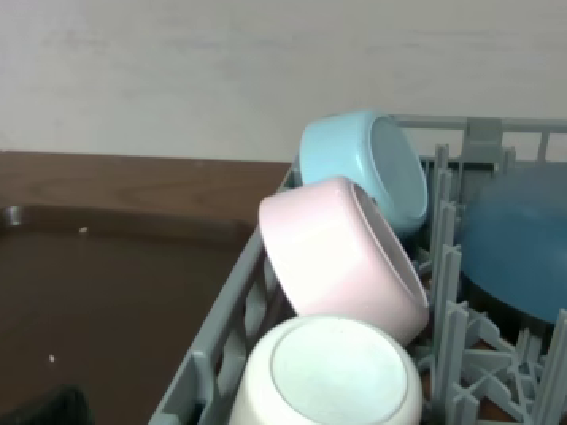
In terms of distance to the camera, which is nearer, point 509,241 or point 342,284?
point 342,284

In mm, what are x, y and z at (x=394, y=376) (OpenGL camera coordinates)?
(36, -52, -159)

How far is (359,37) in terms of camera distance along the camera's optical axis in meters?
0.552

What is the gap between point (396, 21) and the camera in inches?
21.07

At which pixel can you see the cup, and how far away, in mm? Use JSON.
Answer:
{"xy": [310, 413], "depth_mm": 144}

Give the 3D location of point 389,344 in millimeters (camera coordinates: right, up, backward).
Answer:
(37, -45, -172)

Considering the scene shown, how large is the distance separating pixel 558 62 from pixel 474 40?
0.090 m

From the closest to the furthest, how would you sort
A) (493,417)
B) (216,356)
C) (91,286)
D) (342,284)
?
(216,356), (342,284), (493,417), (91,286)

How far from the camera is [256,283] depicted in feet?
0.909

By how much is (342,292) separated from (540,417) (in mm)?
128

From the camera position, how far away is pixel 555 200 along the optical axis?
292mm

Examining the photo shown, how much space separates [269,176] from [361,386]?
462 mm

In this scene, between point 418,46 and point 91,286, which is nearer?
point 91,286

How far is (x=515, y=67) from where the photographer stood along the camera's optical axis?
0.524 metres

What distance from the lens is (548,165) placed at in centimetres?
35.5

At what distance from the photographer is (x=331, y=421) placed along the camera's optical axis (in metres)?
0.143

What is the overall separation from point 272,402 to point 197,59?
52.4 cm

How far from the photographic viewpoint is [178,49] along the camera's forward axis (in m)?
0.610
